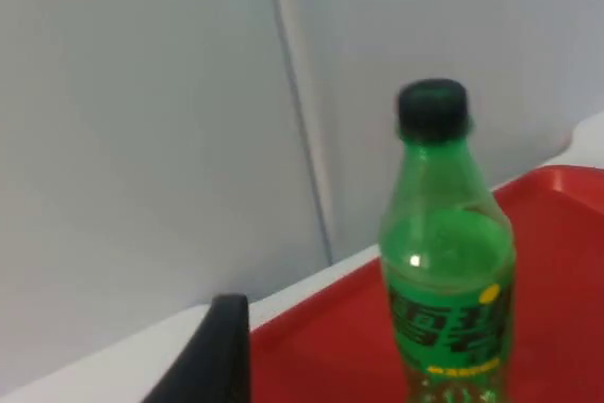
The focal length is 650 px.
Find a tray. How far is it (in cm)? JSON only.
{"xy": [561, 242], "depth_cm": 52.1}
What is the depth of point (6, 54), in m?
0.394
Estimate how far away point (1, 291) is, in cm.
46.4
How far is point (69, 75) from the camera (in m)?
0.415
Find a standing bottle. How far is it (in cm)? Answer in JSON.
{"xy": [443, 242], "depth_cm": 28.8}
